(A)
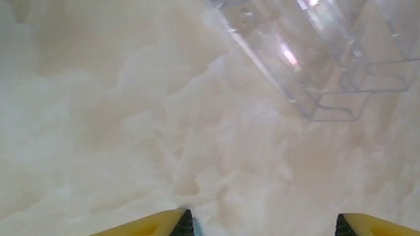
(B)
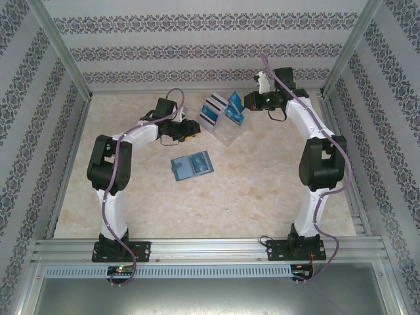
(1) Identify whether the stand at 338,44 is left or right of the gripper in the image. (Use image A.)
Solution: right
